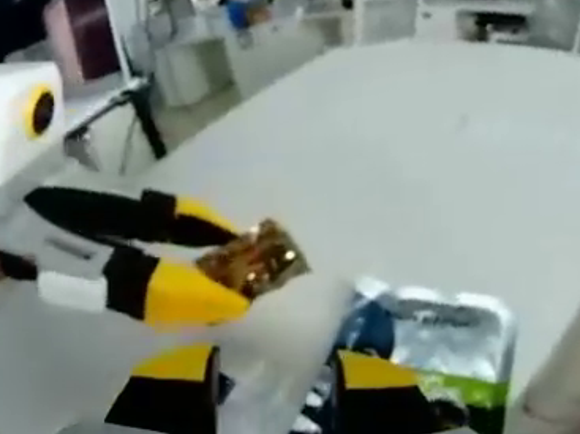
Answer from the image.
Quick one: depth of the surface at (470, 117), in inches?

16.2 inches

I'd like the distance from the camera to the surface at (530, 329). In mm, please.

171 millimetres

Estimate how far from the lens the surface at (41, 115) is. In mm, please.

123 millimetres

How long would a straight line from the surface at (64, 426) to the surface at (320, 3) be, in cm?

305.1 centimetres

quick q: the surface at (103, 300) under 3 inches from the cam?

no

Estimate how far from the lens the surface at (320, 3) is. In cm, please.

245.2 centimetres

